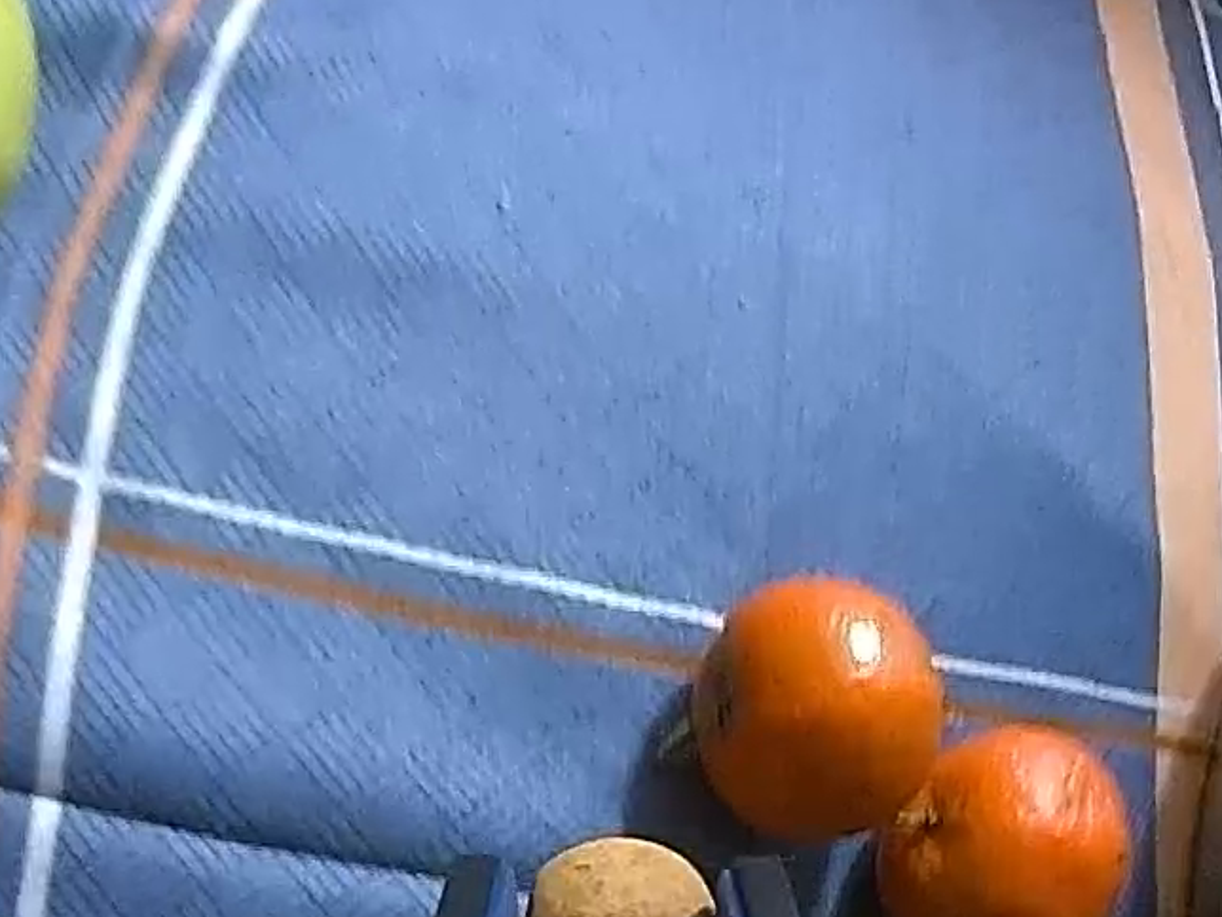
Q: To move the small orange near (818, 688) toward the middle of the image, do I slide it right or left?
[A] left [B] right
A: [A] left
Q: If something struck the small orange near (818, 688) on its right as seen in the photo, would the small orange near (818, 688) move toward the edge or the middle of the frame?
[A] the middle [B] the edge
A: [A] the middle
